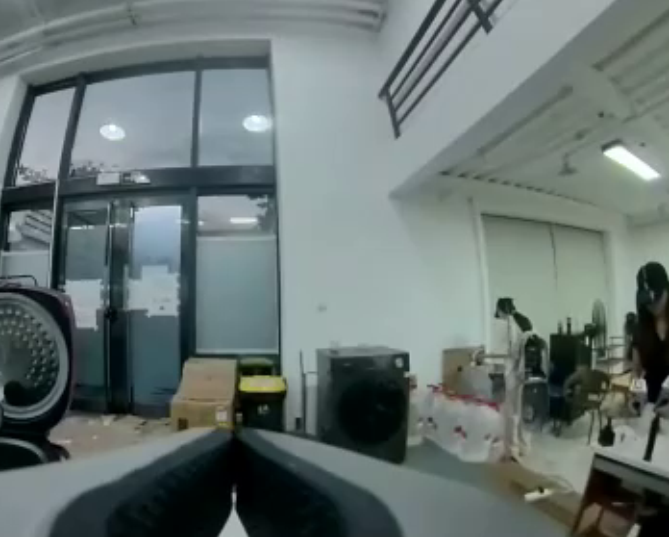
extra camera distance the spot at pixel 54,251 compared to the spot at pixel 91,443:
2.1 feet
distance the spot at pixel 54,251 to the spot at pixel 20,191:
3.3 feet
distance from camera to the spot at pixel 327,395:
6.6 feet
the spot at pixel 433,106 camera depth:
7.5 feet
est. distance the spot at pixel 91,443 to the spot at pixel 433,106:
12.8 feet
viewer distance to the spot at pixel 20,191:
6.8 feet
